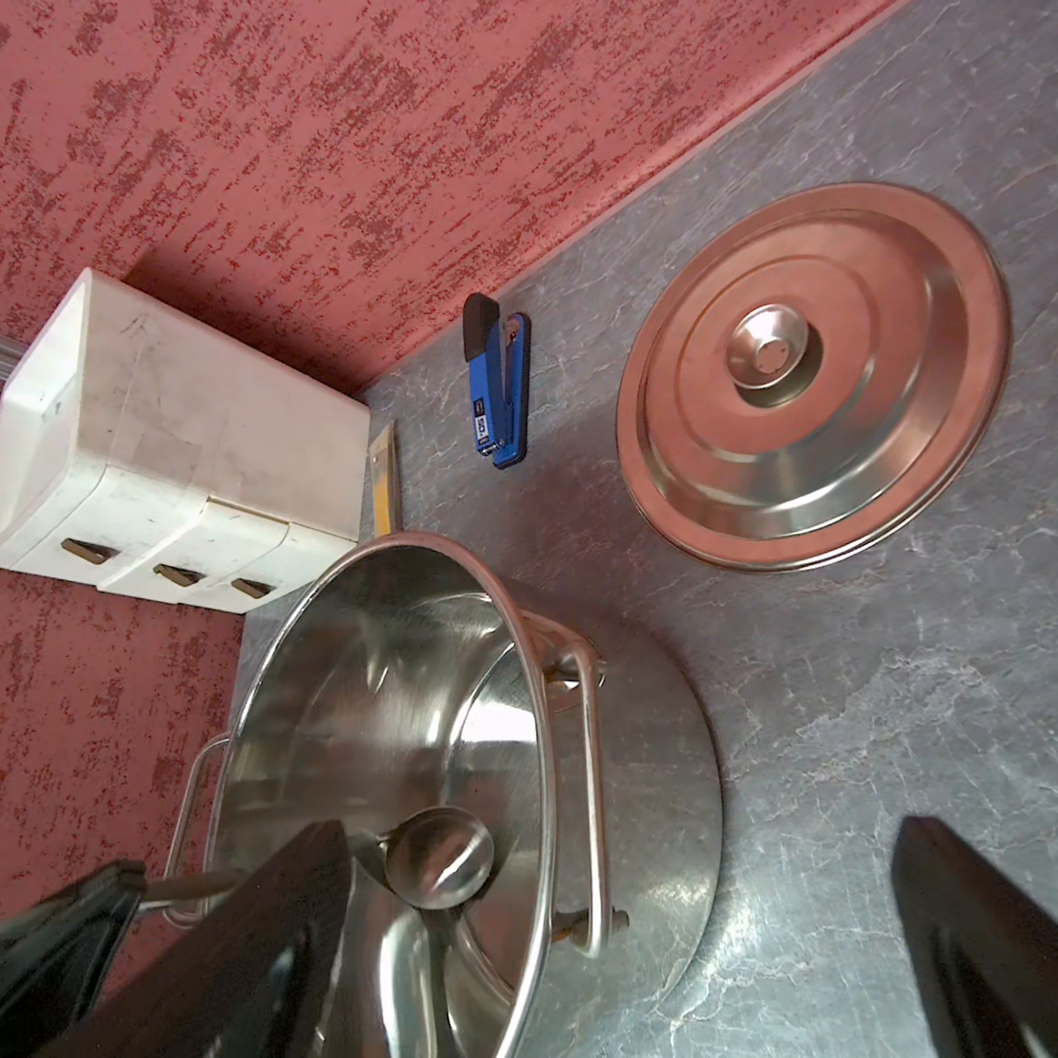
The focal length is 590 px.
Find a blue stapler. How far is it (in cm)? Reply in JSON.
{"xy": [495, 343], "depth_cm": 54.9}
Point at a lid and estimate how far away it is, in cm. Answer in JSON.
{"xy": [813, 376], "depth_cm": 37.2}
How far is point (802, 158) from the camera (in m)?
0.45
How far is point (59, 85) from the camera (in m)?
0.46
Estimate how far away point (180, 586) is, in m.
0.67
